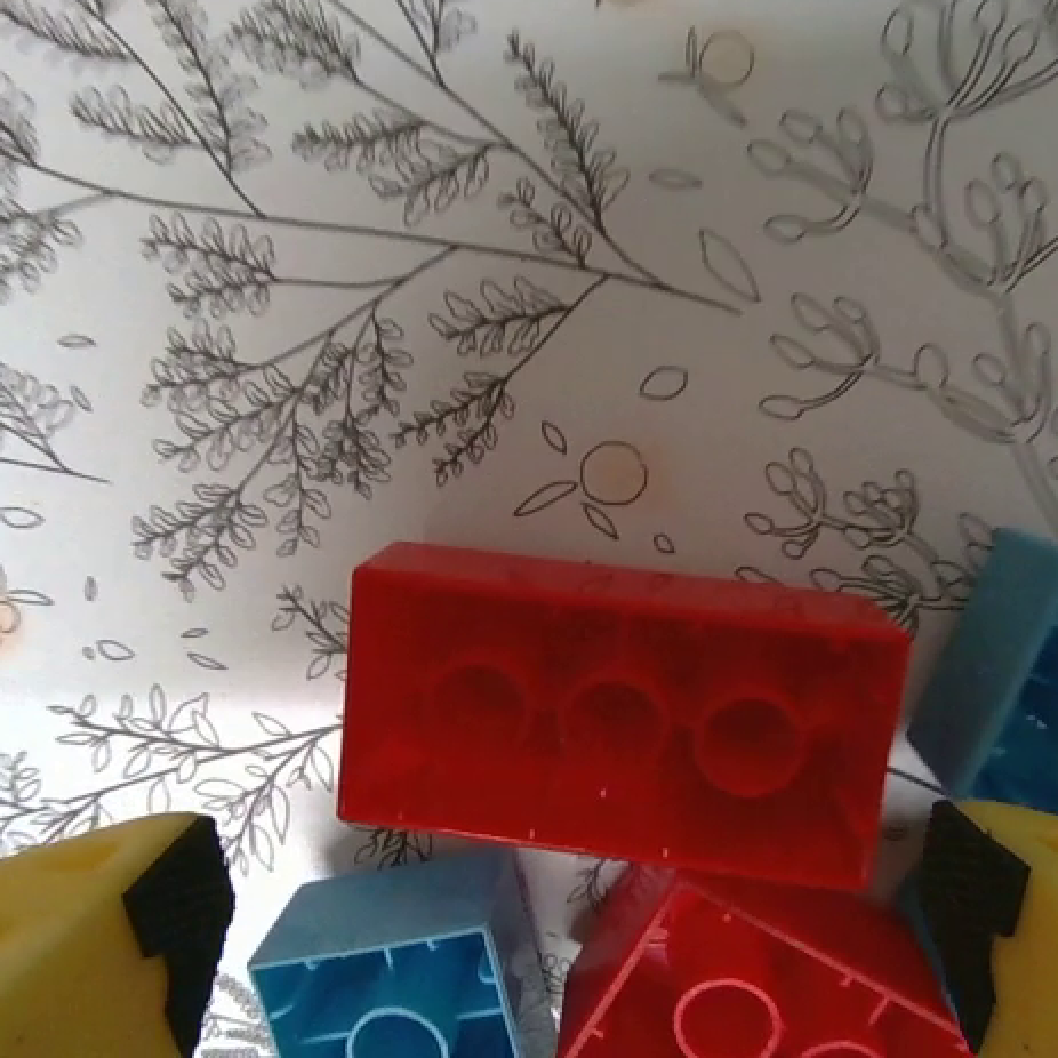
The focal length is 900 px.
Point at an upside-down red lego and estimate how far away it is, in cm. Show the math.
Position in the image: (615, 702)
Opposite edges: (346, 681), (888, 749)
Span in the image = sqrt((888 - 346)^2 + (749 - 681)^2) = 546 px
Actual span: about 6.4 cm
Depth = focal length * actual span / span in the image = 900 * 6.4 / 546 = 10.5 cm
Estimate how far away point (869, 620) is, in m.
0.11
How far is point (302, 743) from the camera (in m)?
0.13
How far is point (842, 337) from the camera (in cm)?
11.7
